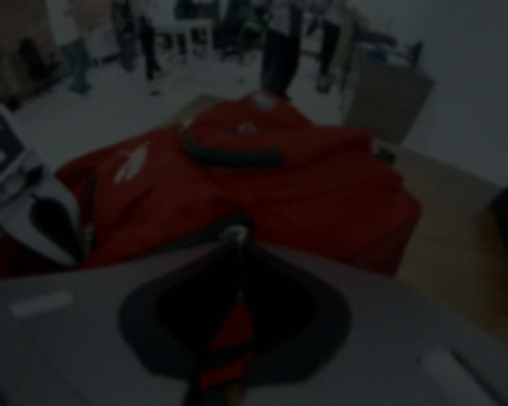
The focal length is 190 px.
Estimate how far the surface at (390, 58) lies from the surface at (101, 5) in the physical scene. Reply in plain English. The real-world distance between the surface at (101, 5) and the surface at (390, 58) is approximately 5.87 m.
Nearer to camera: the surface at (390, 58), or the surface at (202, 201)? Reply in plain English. When the surface at (390, 58) and the surface at (202, 201) are compared by distance to the camera, the closer is the surface at (202, 201).
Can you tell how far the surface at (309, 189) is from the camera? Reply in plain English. The camera sees the surface at (309, 189) at a depth of 0.14 m.
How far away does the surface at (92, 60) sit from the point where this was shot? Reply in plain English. The depth of the surface at (92, 60) is 2.55 m.
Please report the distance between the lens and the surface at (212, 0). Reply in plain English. Measured from the camera, the surface at (212, 0) is 2.62 m away.
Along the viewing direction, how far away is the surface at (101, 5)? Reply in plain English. The surface at (101, 5) sits 2.10 m from the camera.
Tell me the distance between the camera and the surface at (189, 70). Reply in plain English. Measured from the camera, the surface at (189, 70) is 2.36 m away.
